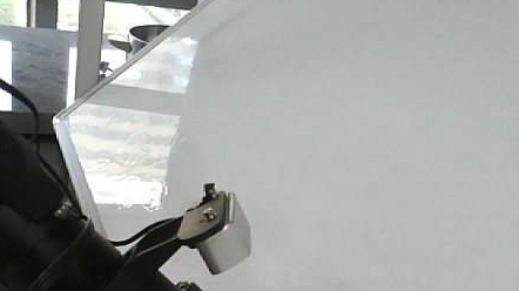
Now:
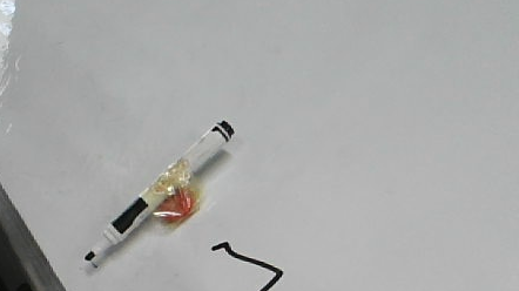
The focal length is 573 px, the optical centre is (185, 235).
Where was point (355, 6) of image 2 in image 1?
out of view
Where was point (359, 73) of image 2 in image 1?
out of view
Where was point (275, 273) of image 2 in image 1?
out of view
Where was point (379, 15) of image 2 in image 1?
out of view
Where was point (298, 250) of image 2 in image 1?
out of view
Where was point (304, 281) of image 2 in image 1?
out of view
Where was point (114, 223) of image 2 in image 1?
out of view
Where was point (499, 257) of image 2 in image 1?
out of view
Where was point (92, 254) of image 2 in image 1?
out of view
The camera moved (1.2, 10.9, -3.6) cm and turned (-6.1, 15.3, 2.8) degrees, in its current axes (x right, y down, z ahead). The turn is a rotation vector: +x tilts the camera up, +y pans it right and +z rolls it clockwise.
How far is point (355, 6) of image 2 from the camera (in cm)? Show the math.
In image 1: out of view, so can't triangulate
Depth by eye: about 45.3 cm
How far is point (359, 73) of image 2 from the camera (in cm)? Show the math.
In image 1: out of view, so can't triangulate
Depth by eye: about 42.0 cm
